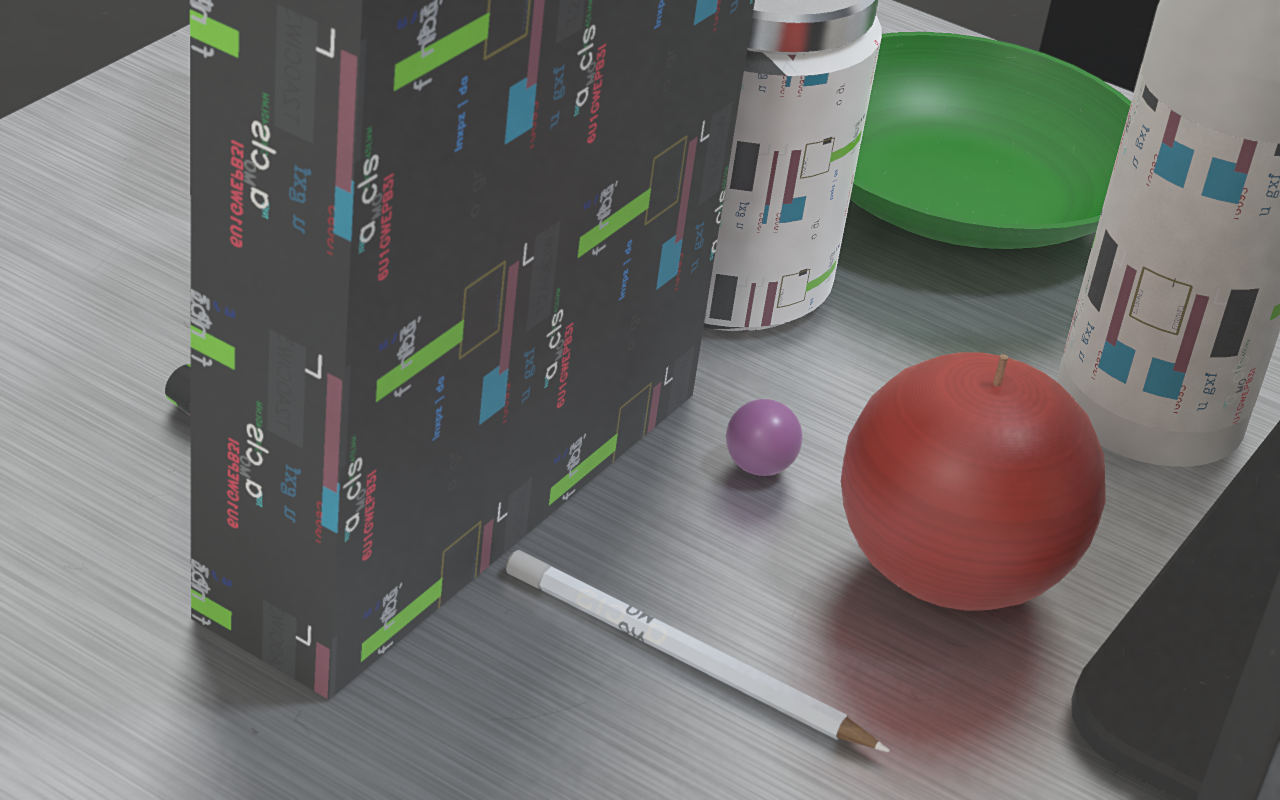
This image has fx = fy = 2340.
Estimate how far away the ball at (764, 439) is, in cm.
77.0
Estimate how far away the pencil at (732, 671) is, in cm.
72.5
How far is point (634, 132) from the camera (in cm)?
69.0
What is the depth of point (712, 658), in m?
0.697
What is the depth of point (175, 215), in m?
0.868
